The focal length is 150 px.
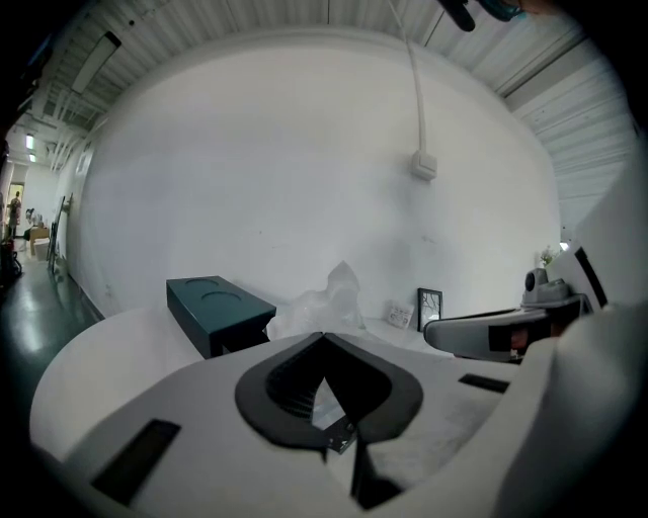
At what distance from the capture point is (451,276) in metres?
0.508

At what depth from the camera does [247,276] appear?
0.485 m

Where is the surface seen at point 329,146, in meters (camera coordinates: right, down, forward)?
(0.019, -0.392, 0.460)

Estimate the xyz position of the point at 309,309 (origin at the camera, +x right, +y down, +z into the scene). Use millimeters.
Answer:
(-12, 42, 124)

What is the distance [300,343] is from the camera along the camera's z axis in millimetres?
88

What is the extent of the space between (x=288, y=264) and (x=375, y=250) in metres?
0.289

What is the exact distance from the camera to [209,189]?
1.499 feet

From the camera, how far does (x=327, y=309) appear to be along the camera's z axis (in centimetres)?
12.4

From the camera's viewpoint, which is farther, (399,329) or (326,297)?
(399,329)

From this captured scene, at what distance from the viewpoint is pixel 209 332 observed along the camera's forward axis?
17.4 centimetres

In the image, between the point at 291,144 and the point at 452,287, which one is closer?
the point at 291,144

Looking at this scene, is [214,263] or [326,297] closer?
[326,297]

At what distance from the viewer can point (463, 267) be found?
50.7cm

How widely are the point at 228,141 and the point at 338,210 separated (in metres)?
0.513

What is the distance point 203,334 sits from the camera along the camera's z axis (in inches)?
7.10

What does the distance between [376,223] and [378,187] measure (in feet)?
0.408

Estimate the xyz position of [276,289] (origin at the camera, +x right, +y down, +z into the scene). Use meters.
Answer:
(-0.157, 0.103, 0.490)

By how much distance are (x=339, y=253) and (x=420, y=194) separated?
374 mm

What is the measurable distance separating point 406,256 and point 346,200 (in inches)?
11.05

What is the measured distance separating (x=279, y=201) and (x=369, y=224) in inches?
11.80

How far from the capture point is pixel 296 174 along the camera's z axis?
46.5 cm
